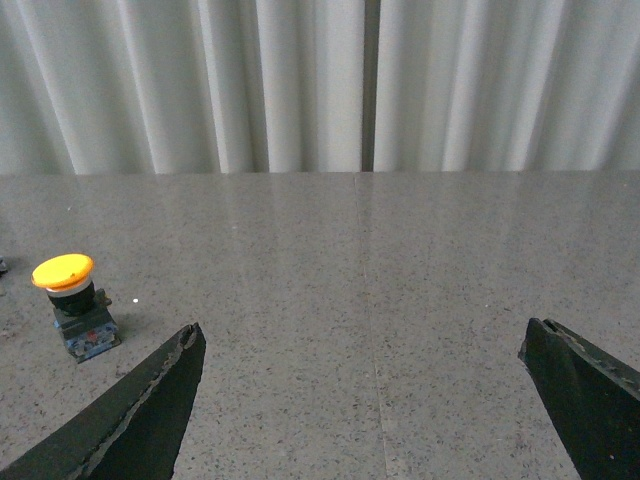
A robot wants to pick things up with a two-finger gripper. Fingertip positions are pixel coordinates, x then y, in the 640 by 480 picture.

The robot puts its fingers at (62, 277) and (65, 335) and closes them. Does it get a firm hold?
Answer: Yes

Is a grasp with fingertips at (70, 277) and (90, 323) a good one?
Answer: Yes

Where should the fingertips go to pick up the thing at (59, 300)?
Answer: [[28, 314], [118, 286]]

